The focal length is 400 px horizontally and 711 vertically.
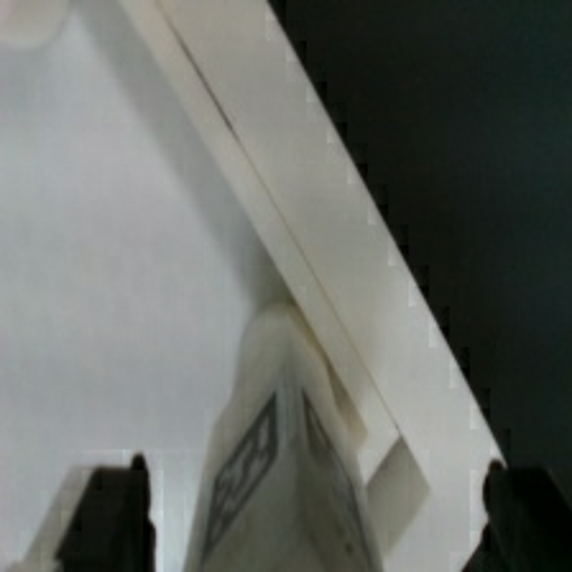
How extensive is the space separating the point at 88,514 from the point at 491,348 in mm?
136

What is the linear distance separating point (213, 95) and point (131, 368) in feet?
0.226

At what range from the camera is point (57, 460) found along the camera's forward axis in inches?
5.82

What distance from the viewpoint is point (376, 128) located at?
138 millimetres

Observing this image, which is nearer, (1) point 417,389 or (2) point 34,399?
(1) point 417,389

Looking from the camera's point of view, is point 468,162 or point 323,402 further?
point 468,162

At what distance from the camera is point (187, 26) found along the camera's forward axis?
0.343 ft

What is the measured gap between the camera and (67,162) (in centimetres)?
13.4

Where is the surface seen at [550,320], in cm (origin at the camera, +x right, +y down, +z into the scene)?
(9.6, 0.8, 15.0)

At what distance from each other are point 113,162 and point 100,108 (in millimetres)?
10

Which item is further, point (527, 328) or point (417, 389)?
point (527, 328)

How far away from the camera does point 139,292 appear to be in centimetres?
14.1

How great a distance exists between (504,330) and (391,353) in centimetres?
5.8

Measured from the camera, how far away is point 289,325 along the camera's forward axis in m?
0.121

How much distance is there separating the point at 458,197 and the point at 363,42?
46 mm

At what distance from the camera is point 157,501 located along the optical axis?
151mm

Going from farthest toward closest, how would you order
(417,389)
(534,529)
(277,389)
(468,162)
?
1. (468,162)
2. (417,389)
3. (277,389)
4. (534,529)

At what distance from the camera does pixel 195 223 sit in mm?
139

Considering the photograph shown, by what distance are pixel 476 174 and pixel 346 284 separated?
6.0cm

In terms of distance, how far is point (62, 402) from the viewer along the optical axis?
5.71 inches

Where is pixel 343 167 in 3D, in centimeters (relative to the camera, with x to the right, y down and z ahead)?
(1.5, -1.8, 11.1)

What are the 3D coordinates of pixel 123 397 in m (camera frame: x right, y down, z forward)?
(-0.060, 0.023, 0.146)

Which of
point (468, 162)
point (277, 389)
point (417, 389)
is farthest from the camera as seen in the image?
point (468, 162)
